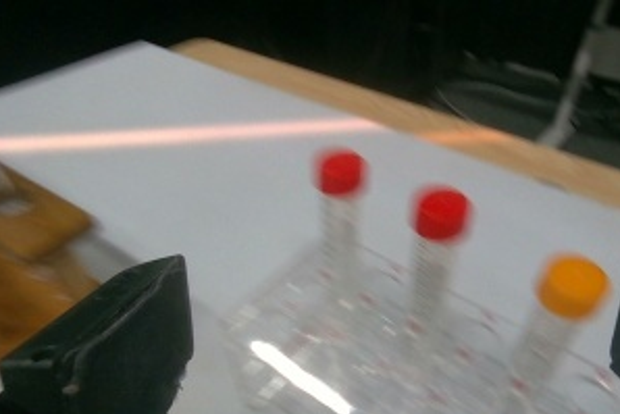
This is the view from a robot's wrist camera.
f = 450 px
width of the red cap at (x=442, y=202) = 0.7 inches.
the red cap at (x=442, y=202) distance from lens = 6.4 inches.
